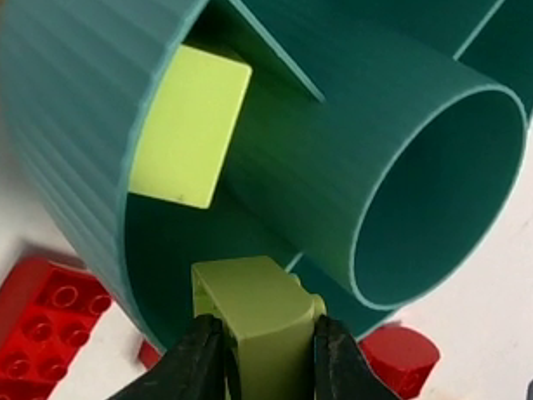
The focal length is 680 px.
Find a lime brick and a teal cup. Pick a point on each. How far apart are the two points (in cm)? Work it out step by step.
Lime brick: at (190, 126), depth ≈ 13.7 cm
Teal cup: at (85, 60), depth ≈ 13.6 cm
Offset in the image plane ≈ 2.5 cm
Depth offset = 13.7 - 13.6 = 0.1 cm
Distance = √(offset in the image plane² + depth offset²) = √(2.5² + 0.1²) = 2.5 cm
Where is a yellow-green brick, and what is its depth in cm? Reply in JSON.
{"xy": [259, 399], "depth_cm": 13.4}
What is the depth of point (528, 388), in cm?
79.8
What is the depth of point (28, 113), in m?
0.159
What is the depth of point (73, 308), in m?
0.245
